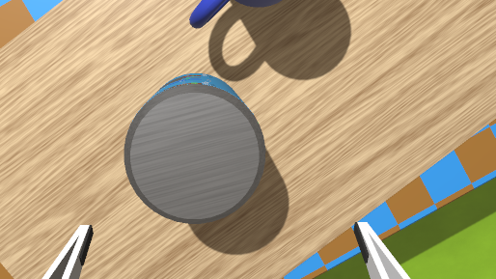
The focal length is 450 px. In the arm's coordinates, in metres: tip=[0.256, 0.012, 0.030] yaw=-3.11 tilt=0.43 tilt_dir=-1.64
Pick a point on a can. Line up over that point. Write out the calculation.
Can: pixel (194, 151)
Spot straight below the gripper: (215, 171)
Offset right in the image ≈ -0.011 m
Offset up in the image ≈ 0.011 m
Image right, in the arm's axes = (cos(yaw), sin(yaw)) = (cos(-3.11), sin(-3.11)) = (-1.000, -0.032)
Image up, in the arm's axes = (-sin(yaw), cos(yaw)) = (0.032, -1.000)
Move = offset right · image right + offset up · image up = -0.011 · (-1.000, -0.032) + 0.011 · (0.032, -1.000) = (0.011, -0.011) m
New position = tip + move = (0.256, 0.012) + (0.011, -0.011) = (0.267, 0.001) m
Distance to move = √(0.011² + (-0.011)²) = 0.016 m
Already lined up (within 0.02 m)? 0.016 < 0.02, so yes
